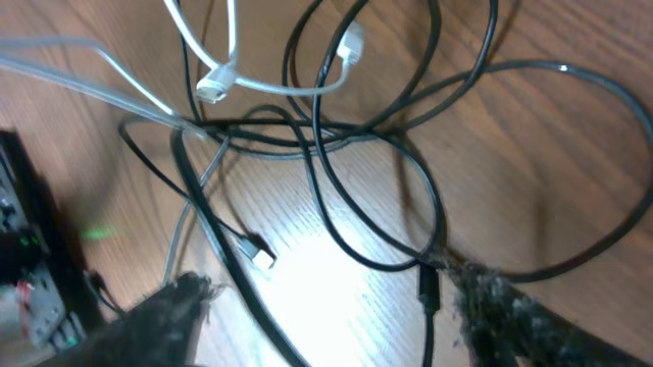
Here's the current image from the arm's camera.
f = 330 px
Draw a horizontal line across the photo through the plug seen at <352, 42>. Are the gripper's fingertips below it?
yes
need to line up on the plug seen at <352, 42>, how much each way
right 2.0 centimetres, up 6.4 centimetres
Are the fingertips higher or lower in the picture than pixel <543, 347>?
higher
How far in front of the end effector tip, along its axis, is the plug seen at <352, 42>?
19.6 centimetres
